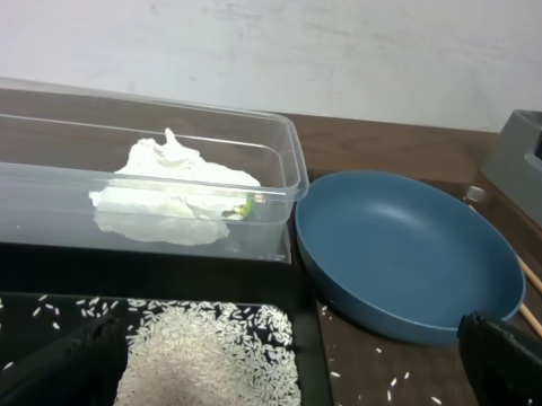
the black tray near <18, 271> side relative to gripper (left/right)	left
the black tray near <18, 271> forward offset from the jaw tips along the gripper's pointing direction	13 cm
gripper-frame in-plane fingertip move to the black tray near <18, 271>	left: 19 cm, down: 8 cm
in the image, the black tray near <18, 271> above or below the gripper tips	above
